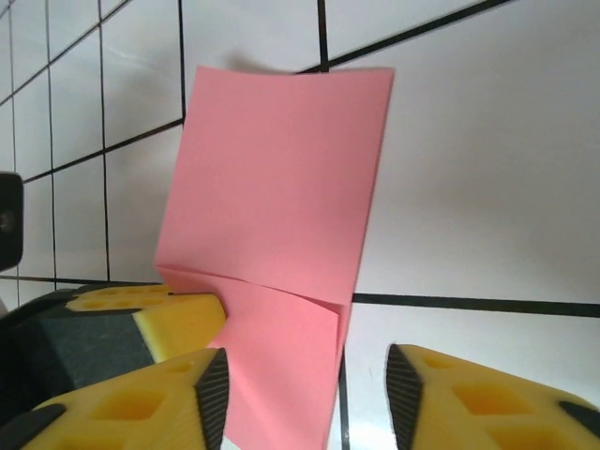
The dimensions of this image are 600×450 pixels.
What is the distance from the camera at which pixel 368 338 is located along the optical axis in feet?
0.489

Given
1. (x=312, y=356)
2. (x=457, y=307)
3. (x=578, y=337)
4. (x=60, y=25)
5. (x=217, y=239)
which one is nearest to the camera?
(x=578, y=337)

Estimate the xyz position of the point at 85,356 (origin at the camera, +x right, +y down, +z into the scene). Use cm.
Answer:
(-8.3, 4.9, 14.2)

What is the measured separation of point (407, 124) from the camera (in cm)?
13.9

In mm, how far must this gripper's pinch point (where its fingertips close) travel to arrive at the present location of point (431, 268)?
65

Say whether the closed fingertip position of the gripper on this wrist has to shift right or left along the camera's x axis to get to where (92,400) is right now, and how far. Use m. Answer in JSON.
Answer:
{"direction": "left", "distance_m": 0.039}

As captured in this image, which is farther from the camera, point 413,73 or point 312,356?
point 312,356

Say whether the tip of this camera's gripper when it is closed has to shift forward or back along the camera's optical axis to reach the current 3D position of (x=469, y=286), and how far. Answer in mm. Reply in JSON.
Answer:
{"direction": "forward", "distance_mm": 33}

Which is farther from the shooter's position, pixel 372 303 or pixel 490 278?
pixel 372 303

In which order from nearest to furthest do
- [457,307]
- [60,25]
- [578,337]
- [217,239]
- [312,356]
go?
[578,337]
[457,307]
[312,356]
[217,239]
[60,25]

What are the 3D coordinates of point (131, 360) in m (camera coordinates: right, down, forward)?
(-0.066, 0.051, 0.144)

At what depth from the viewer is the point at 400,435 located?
9.0 centimetres

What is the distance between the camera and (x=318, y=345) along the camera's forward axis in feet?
0.535

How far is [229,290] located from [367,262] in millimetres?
71

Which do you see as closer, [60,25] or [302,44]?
[302,44]

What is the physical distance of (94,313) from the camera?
0.144m

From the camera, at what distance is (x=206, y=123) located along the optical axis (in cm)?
19.9

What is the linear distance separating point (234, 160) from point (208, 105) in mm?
38

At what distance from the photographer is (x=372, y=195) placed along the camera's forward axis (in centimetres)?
14.8

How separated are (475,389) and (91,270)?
29.9cm

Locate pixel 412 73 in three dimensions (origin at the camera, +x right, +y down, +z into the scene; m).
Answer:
(0.042, -0.058, 0.137)

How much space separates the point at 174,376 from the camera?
0.074m

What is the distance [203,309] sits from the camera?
0.166 metres

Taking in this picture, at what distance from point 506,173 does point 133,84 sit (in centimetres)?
24.0

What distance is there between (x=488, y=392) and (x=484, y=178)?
7.6 cm

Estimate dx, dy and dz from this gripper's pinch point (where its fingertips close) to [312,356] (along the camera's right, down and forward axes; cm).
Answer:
(0.4, 2.2, 7.2)

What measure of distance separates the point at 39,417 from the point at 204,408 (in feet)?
0.100
